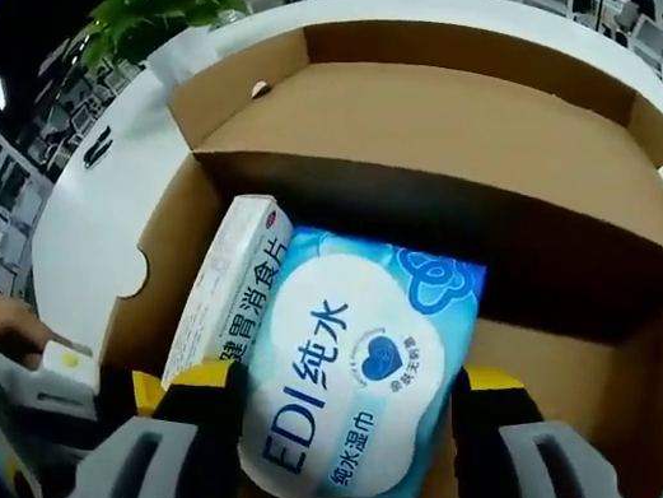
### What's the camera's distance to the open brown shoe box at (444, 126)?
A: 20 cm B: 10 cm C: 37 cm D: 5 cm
B: 10 cm

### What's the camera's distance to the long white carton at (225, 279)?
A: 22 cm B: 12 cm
B: 12 cm

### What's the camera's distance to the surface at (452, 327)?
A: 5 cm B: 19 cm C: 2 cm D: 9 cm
D: 9 cm

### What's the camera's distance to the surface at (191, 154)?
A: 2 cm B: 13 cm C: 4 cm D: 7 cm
B: 13 cm

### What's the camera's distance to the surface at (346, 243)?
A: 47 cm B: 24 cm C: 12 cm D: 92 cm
C: 12 cm

